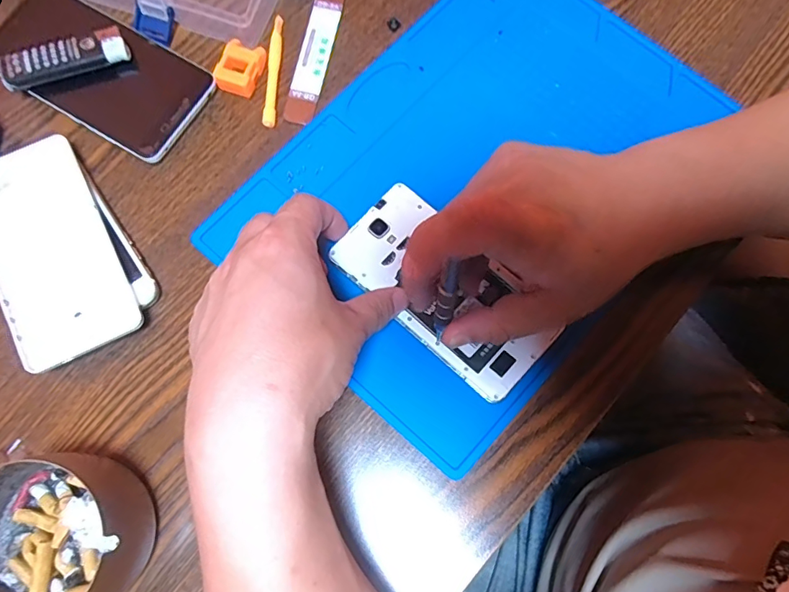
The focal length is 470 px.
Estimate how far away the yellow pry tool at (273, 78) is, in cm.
32.7
